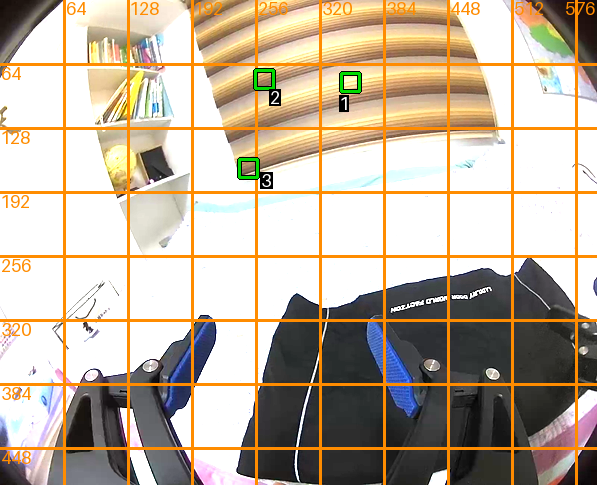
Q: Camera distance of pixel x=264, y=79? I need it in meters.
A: That's 0.826 m.
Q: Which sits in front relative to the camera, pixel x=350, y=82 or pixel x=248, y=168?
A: Pixel x=350, y=82 is in front.
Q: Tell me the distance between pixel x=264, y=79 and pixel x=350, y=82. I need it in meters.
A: About 0.388 m.
